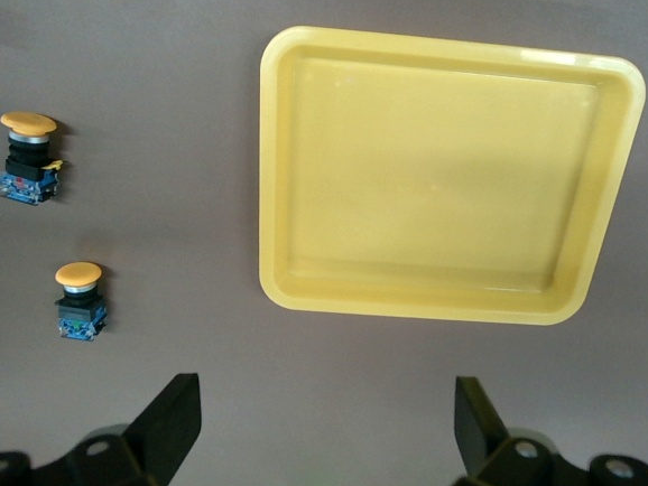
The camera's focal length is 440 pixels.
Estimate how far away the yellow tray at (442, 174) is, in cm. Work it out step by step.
Actual size ~ 33.0 cm
Opposite edges: (260, 164), (615, 195)
Size in pixels = sqrt((615 - 260)**2 + (195 - 164)**2) = 356 px
Distance = focal length * actual size / size in pixels = 440 * 33.0 / 356 = 40.8 cm
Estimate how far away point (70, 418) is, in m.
0.52
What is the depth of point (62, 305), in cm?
43.6
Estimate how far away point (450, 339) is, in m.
0.49
